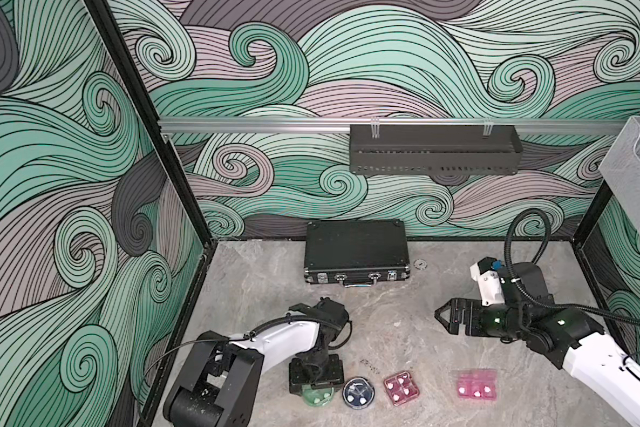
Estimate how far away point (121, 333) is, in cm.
87.3
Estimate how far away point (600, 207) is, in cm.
115.9
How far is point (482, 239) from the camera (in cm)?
125.9
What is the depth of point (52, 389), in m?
0.688
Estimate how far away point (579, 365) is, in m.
0.527
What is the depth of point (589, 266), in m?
1.235
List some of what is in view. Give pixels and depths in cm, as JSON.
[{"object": "dark pink square pillbox", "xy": [401, 387], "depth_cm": 91.0}, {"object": "round dark blue pillbox", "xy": [358, 392], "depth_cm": 90.1}, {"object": "black hard carrying case", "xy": [363, 254], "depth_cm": 113.1}]
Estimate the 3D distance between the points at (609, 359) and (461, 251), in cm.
72.8
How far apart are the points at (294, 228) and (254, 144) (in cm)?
28.9
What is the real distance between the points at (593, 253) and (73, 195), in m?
1.329
